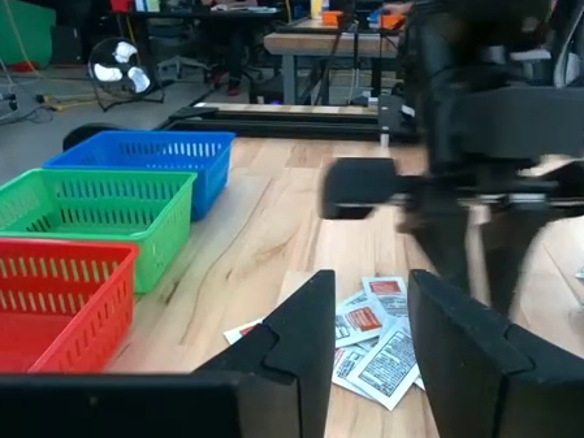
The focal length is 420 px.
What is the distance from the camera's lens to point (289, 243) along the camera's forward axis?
0.38m

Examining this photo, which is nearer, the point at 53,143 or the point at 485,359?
the point at 485,359

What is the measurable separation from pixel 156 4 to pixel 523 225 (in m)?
4.15

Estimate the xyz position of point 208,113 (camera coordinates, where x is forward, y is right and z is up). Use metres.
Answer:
(0.693, -0.131, 0.169)

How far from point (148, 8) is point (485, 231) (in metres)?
4.13

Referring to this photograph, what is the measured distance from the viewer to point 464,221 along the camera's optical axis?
0.23 metres

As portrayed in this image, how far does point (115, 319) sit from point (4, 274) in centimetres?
9.7

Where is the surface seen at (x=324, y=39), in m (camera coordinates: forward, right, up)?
(1.711, 0.136, 0.733)

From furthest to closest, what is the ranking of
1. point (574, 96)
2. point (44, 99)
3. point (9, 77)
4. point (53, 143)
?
point (9, 77)
point (44, 99)
point (53, 143)
point (574, 96)

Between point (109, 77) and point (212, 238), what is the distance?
12.625 feet

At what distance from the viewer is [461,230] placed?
0.744 feet

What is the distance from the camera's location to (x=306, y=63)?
1.82 metres

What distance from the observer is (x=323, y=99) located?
8.775 ft

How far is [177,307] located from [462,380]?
0.27 metres

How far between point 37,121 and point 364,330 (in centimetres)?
424.6

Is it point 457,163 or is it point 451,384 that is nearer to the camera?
point 451,384

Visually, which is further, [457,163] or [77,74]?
[77,74]

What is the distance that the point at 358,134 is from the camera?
0.60 m

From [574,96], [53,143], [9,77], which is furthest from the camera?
[9,77]

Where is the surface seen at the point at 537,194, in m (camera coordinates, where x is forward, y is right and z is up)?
(0.235, 0.145, 0.015)

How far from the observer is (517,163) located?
224 mm

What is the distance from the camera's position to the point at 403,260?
1.120 feet

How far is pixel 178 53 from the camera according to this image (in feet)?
14.13
